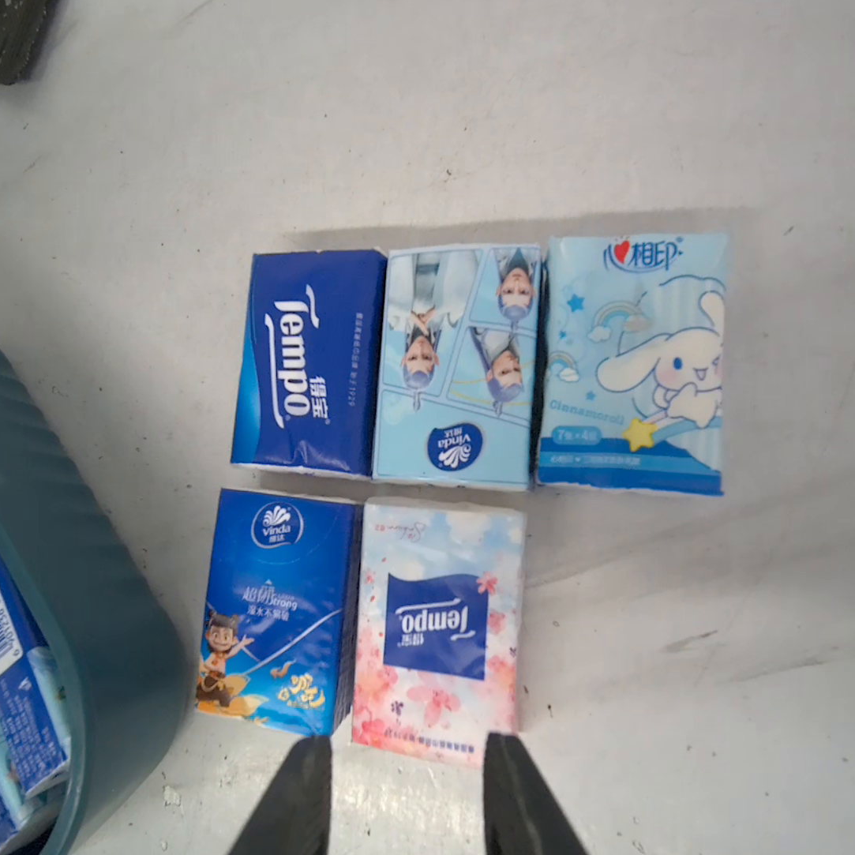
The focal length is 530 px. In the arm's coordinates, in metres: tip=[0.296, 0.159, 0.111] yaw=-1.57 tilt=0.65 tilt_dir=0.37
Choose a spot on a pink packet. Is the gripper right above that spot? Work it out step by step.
Pink packet: pixel (436, 622)
Going straight down, the gripper lands at: (468, 673)
Gap right in the image ~ -0.010 m
Gap up in the image ~ 0.013 m
Image right, in the arm's axes = (cos(yaw), sin(yaw)) = (cos(-1.57), sin(-1.57)) = (0.001, -1.000)
Image up, in the arm's axes = (-sin(yaw), cos(yaw)) = (1.000, 0.001)
Move = gap right * image right + gap up * image up = -0.010 * (0.001, -1.000) + 0.013 * (1.000, 0.001) = (0.013, 0.010) m
Target = tip + move = (0.296, 0.159) + (0.013, 0.010) = (0.309, 0.169) m
Length of the move = sqrt(0.013**2 + 0.010**2) = 0.016 m
Lined up (within 0.02 m)? 0.016 < 0.02, so yes
